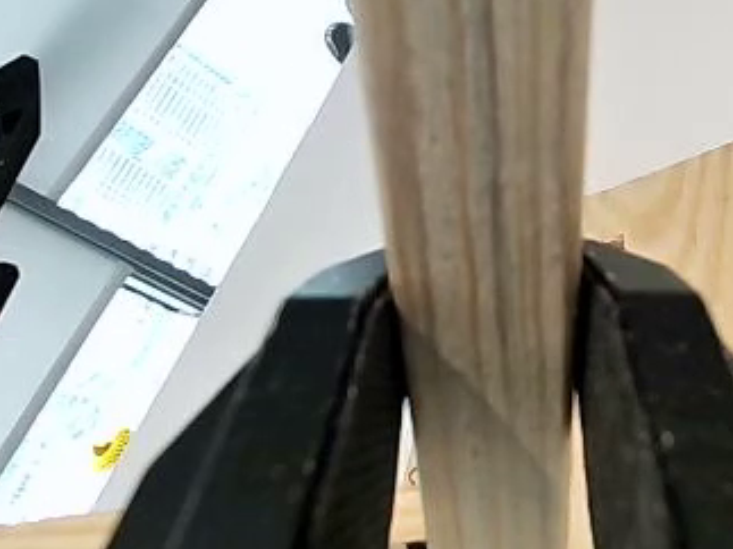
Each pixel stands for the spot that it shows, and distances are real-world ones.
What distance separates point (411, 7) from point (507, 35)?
1.1 centimetres

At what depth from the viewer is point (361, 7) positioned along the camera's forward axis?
7.3 cm

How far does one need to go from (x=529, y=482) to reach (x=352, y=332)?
0.036 metres

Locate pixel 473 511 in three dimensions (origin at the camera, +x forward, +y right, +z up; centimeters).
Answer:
(9.9, 1.5, -3.3)

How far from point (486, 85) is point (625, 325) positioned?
0.030 m

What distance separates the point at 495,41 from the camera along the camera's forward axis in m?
0.071

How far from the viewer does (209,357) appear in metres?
0.627

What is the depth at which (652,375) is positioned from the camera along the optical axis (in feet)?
0.211

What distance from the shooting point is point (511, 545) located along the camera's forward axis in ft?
0.329

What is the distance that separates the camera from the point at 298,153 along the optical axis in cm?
72.7

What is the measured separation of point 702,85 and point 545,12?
0.321 m

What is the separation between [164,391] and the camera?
656 mm

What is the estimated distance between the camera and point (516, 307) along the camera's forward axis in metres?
0.083

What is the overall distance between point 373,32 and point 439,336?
0.123 ft

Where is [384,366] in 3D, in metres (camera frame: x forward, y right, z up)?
(0.085, 0.002, -0.011)

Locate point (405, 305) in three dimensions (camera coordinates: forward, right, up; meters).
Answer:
(0.087, 0.005, -0.004)

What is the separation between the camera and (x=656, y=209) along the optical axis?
0.287m

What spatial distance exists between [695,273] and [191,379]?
469mm
